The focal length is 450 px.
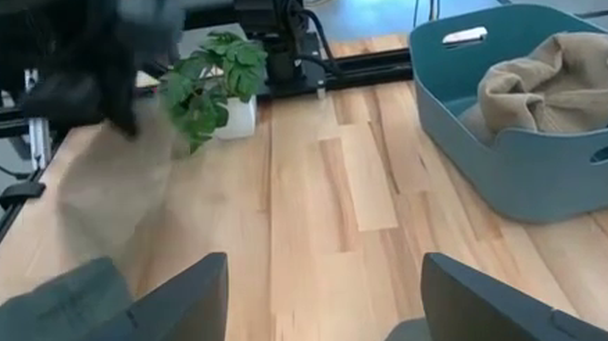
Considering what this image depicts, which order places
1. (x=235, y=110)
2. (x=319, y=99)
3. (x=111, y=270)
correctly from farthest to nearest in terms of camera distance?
(x=319, y=99)
(x=235, y=110)
(x=111, y=270)

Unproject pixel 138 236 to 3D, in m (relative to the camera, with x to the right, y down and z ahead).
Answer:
(-0.190, 0.076, 0.506)

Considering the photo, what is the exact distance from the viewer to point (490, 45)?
59.8 cm

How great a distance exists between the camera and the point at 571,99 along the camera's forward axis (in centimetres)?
42.4

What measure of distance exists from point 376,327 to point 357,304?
0.096 ft

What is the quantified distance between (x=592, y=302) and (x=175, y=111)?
0.486 metres

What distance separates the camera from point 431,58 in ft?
1.933

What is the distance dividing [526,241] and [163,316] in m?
0.439

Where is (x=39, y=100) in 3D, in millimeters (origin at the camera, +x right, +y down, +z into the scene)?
(-189, -50, 316)

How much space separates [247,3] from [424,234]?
38.6 cm

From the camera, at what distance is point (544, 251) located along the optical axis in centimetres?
42.5

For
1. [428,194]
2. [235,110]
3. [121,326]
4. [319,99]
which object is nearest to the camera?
[121,326]

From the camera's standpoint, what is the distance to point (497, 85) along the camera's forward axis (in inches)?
16.94

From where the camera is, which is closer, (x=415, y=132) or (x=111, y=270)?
(x=111, y=270)

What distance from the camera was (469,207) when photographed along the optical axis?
1.582ft

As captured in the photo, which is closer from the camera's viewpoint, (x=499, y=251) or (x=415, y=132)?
(x=499, y=251)

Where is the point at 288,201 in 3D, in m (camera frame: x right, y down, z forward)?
(-0.019, 0.037, 0.524)

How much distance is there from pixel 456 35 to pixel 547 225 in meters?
0.265

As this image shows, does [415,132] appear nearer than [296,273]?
No

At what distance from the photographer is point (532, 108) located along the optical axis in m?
0.423

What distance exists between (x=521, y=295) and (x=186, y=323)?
0.195 ft

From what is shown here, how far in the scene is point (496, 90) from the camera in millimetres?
428

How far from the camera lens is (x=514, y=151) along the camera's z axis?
15.15 inches
